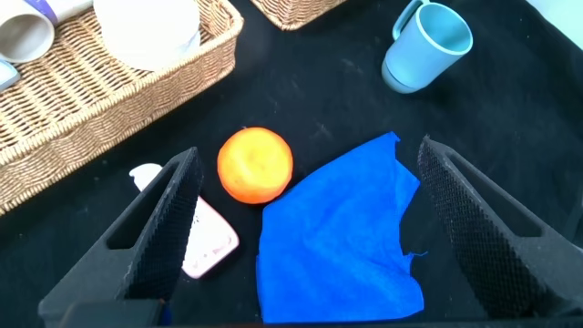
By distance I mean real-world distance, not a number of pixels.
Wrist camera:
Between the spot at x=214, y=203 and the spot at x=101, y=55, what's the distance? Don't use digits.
twenty-one centimetres
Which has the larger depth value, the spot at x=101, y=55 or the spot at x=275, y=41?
the spot at x=275, y=41
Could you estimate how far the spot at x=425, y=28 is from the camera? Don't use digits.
thirty-eight centimetres
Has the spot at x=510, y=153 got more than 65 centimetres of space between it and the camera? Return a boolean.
false
